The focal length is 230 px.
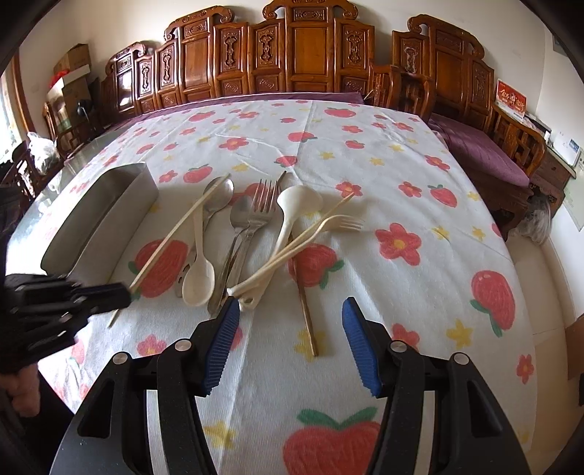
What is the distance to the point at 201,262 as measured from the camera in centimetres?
21.6

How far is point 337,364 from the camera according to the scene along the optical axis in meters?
0.153

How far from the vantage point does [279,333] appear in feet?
0.563

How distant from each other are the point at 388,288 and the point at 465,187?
270 millimetres

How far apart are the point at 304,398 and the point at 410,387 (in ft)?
0.361

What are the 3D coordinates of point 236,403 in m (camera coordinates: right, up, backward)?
(-0.041, -0.118, -0.135)

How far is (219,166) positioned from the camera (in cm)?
33.3

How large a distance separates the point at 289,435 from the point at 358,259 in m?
0.168

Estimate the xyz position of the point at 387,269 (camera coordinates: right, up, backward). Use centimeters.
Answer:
(9.4, -2.2, -20.4)

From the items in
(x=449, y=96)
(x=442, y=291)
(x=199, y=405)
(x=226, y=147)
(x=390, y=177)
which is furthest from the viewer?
(x=449, y=96)

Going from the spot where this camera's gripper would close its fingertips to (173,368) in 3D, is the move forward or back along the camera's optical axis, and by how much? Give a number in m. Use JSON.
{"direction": "back", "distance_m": 0.069}

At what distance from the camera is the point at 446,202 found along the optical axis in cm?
26.4

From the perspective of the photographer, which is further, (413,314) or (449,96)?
(449,96)

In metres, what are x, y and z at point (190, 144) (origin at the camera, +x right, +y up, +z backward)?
(-0.212, 0.216, -0.406)

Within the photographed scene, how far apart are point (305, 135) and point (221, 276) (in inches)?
12.48

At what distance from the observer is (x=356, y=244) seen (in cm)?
22.5

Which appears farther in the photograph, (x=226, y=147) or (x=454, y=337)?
(x=226, y=147)

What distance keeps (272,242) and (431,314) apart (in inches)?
6.82

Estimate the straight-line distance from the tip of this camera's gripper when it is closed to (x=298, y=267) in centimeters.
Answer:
8.3

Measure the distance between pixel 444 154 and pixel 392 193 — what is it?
23.6 centimetres

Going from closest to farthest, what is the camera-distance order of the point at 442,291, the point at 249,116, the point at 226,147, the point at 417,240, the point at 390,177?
1. the point at 442,291
2. the point at 417,240
3. the point at 390,177
4. the point at 226,147
5. the point at 249,116

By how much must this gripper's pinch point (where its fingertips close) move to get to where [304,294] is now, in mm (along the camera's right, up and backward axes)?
(11, -5, -63)

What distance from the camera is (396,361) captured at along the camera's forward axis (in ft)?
0.231

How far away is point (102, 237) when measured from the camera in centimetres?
18.9

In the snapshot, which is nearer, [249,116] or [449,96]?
[249,116]

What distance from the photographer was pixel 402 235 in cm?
23.0

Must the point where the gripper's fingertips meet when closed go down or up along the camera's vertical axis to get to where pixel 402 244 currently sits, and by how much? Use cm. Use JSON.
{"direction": "up", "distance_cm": 3.8}
